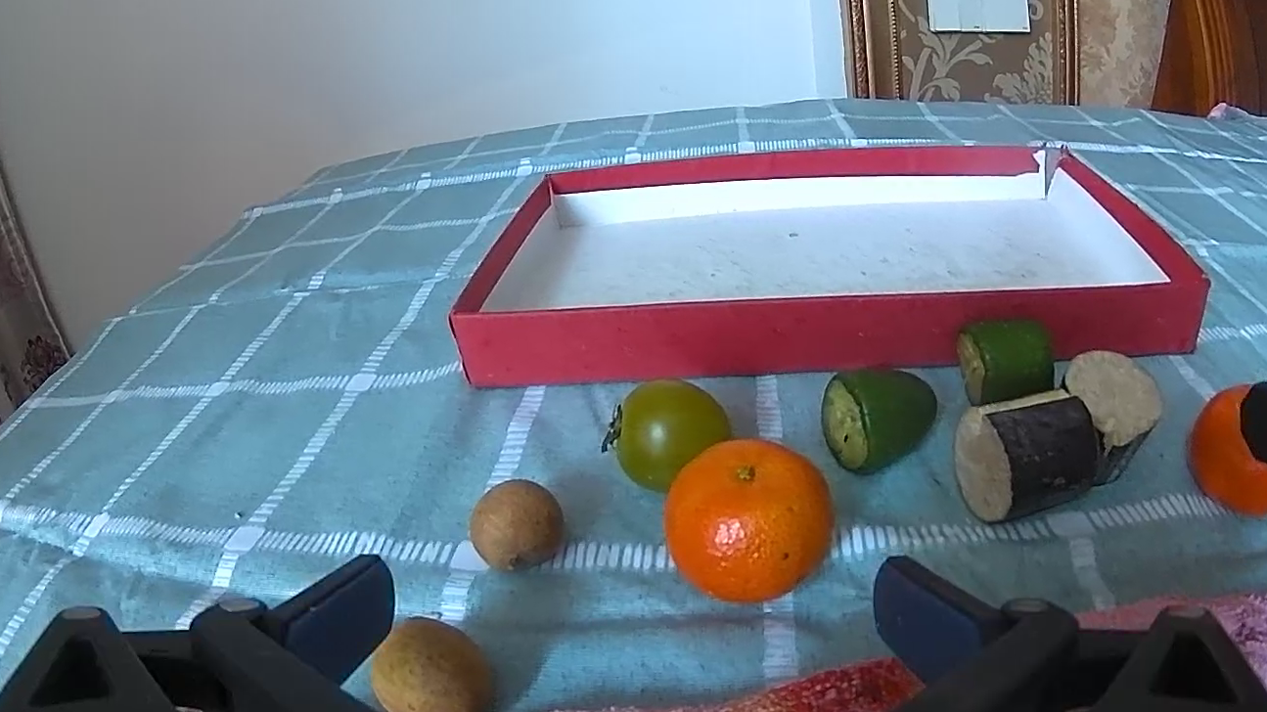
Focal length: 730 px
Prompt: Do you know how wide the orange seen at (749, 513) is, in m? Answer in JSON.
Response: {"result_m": 0.043}

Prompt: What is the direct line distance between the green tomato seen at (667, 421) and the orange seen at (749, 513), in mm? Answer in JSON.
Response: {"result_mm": 49}

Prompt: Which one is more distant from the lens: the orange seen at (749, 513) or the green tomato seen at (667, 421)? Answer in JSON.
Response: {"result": "green tomato"}

